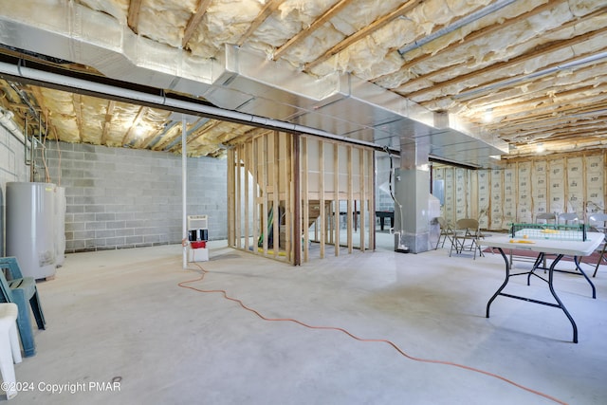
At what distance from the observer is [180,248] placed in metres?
6.72

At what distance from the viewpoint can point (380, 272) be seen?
13.9ft

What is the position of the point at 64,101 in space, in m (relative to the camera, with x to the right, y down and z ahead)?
(-3.17, -1.35, 3.75)

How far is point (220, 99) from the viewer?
3.03 meters

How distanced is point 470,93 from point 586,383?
316 cm

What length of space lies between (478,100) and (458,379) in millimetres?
3687

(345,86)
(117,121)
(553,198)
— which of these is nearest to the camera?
(345,86)

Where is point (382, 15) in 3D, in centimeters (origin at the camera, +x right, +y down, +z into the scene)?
(60, -142, 215)

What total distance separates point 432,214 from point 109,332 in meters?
6.07

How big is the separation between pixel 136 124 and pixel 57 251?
2.39 metres

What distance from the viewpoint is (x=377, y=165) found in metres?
9.80

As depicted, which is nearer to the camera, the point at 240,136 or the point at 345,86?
the point at 345,86

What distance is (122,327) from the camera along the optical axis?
2426mm

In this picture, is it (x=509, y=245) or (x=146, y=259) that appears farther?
(x=146, y=259)

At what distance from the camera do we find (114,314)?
2715mm

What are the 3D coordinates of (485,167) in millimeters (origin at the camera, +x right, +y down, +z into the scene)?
(5807, -1122, 9000)

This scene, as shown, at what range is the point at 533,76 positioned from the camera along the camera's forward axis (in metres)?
3.12

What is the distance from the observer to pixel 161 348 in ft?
6.81

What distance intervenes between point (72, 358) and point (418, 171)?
19.3 feet

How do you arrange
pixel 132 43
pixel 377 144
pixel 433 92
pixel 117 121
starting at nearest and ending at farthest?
pixel 132 43 < pixel 433 92 < pixel 117 121 < pixel 377 144

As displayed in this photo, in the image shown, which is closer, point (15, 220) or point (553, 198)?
point (15, 220)

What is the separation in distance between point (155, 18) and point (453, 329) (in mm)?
3399

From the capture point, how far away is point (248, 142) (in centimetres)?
591
